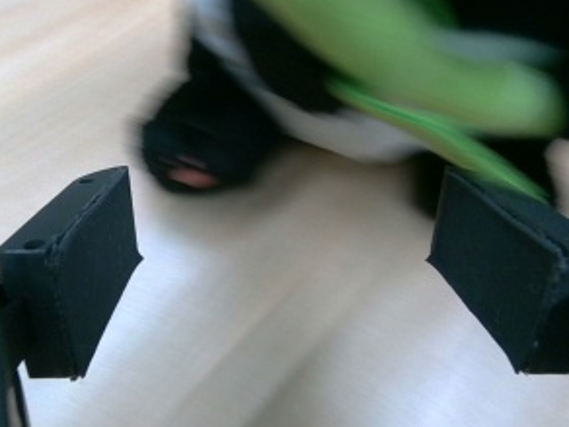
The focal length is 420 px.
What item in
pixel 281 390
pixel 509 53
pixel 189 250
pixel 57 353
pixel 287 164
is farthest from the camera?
pixel 287 164

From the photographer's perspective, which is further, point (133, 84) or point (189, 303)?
point (133, 84)

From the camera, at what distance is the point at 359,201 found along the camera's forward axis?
17.5 centimetres

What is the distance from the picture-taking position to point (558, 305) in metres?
0.076

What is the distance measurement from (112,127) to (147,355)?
10.2 cm

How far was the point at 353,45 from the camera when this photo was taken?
9.8 cm

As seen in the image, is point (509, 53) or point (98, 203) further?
point (509, 53)

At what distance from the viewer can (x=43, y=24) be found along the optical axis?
0.217 meters

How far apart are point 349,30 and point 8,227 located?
13.9cm

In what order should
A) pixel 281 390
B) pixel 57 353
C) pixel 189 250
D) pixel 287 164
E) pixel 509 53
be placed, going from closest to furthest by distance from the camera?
pixel 57 353
pixel 509 53
pixel 281 390
pixel 189 250
pixel 287 164

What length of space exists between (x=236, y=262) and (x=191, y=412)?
5.2cm

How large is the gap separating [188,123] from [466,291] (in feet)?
0.340

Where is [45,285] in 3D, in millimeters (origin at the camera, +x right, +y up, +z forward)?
(-41, -12, 70)

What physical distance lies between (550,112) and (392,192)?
2.98 inches

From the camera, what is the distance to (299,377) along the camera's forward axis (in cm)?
13.7

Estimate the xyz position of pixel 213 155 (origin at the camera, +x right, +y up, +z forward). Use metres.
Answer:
(-0.025, 0.021, 0.149)

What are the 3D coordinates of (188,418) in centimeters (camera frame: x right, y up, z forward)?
(-2.9, -6.2, 12.7)

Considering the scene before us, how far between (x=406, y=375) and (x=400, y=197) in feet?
0.231

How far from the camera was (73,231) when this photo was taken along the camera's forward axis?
0.075m

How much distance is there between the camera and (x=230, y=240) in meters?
0.159

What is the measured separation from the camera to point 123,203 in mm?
98

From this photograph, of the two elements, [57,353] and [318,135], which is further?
[318,135]

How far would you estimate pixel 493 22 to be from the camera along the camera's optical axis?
0.105m
